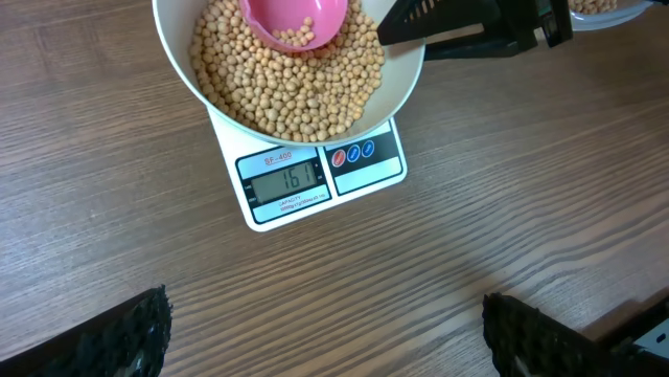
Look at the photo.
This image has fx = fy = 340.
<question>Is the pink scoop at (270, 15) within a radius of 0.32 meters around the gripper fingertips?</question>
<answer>yes</answer>
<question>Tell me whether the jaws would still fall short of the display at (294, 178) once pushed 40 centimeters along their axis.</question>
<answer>no</answer>
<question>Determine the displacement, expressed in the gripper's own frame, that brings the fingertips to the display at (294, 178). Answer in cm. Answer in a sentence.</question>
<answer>In gripper coordinates, the offset from the fingertips to the display at (294, 178) is 3.4 centimeters left, 4.4 centimeters down and 18.6 centimeters forward.</answer>
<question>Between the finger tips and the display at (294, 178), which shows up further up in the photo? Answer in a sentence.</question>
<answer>The display at (294, 178) is further up in the photo.</answer>
